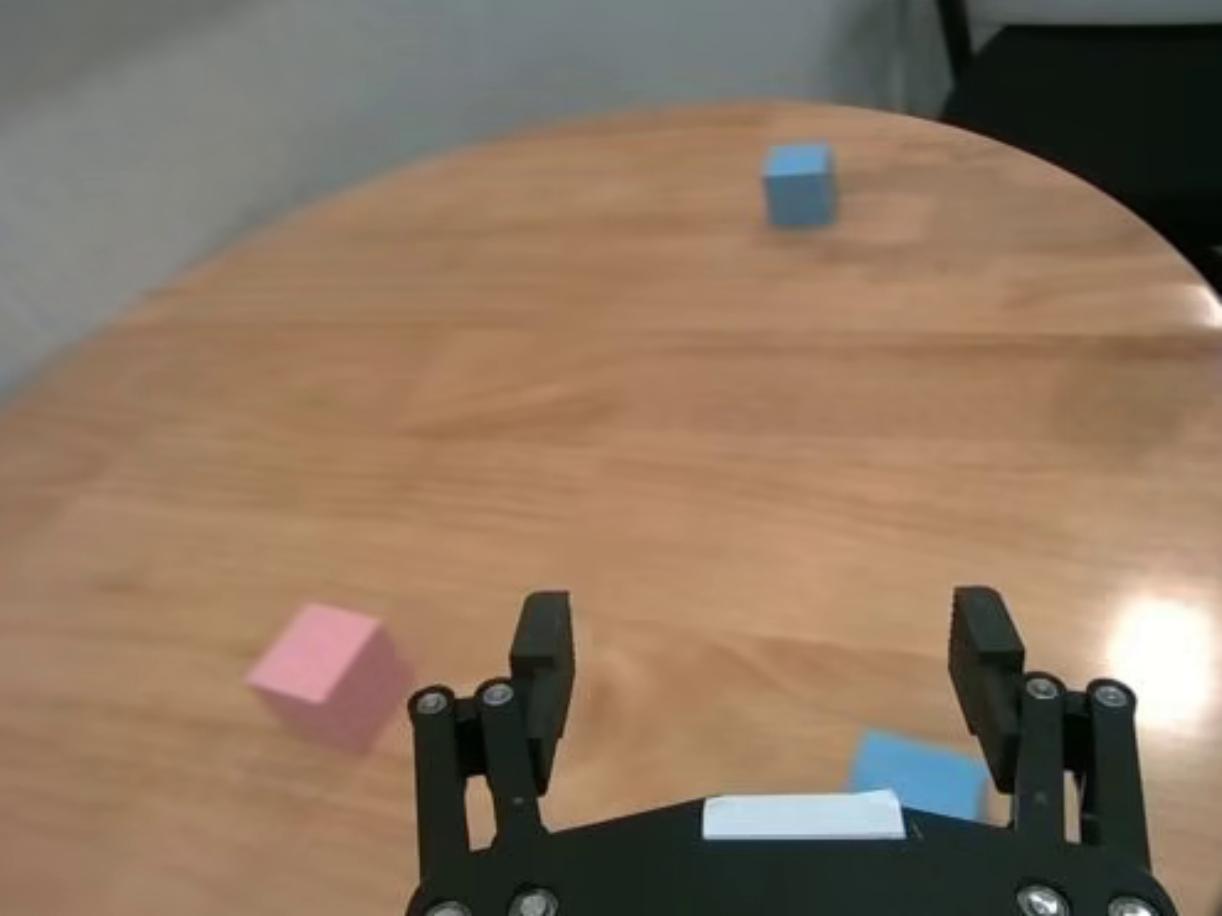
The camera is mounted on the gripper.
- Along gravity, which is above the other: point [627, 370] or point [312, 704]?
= point [312, 704]
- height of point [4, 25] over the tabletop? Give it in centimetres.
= 15.8
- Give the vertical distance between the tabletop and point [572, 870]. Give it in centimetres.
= 15.1
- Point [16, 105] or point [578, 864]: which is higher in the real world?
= point [578, 864]
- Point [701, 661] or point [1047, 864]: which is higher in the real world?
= point [1047, 864]
